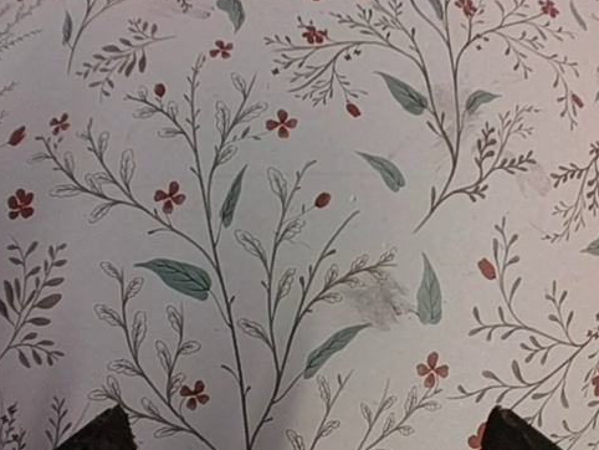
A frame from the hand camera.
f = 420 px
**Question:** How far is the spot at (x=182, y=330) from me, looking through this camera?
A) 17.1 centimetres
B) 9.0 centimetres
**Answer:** A

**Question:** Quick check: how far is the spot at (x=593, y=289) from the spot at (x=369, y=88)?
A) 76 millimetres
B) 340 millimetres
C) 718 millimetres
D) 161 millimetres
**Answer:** D

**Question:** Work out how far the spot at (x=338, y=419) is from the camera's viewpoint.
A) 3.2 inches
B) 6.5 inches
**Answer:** B

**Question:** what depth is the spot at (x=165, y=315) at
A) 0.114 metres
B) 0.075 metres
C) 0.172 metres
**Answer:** C

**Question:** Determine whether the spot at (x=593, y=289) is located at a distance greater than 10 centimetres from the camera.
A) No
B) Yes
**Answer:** B

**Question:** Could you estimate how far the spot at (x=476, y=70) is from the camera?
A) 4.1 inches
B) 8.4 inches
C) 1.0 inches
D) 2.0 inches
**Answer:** B

